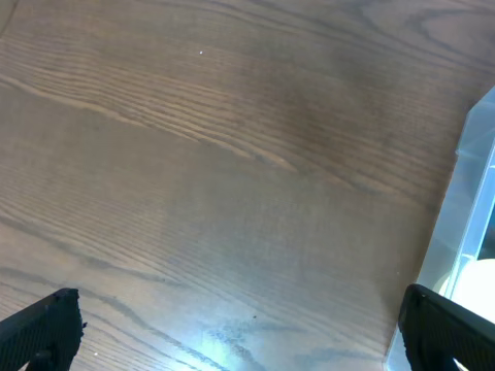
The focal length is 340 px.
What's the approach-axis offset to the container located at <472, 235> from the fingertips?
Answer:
about 15.0 cm
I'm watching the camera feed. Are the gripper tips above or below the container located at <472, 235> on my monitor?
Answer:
below
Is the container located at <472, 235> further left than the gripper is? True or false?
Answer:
false
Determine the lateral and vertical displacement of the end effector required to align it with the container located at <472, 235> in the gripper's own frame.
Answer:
19.2 cm right and 8.0 cm down
